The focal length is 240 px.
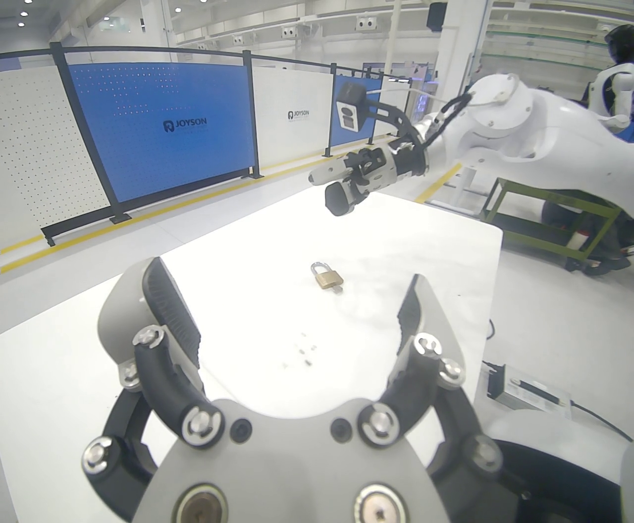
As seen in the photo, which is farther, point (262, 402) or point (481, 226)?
point (481, 226)

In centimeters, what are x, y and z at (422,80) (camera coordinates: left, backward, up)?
(-227.6, -416.8, 338.7)

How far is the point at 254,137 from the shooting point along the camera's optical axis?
8.160 ft

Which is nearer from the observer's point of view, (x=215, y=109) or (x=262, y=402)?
(x=262, y=402)

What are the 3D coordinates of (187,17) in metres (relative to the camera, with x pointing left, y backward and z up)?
(2.040, -3.922, 4.482)

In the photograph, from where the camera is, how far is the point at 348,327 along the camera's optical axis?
36.8 cm

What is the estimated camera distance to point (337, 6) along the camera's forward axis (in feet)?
12.967

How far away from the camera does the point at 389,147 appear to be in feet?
1.002

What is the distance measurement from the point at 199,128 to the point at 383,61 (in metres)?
4.152

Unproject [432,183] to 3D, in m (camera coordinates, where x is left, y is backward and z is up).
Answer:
(-1.655, -2.890, 1.011)

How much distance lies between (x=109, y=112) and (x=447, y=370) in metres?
2.231

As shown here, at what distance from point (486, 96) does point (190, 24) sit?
6.039 meters

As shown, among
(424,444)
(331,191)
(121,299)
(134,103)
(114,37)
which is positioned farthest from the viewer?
(114,37)

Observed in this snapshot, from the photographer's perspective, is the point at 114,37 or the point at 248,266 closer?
the point at 248,266

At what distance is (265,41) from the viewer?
4256 mm

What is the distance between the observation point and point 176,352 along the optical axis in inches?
3.25

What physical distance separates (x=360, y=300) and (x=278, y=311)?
0.475 feet

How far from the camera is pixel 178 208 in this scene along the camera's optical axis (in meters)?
2.039

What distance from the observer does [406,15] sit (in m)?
3.835

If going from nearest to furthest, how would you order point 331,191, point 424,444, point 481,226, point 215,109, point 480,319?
1. point 424,444
2. point 331,191
3. point 480,319
4. point 481,226
5. point 215,109

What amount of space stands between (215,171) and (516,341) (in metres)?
2.606

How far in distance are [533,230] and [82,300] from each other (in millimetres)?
2732

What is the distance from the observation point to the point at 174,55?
5.433ft
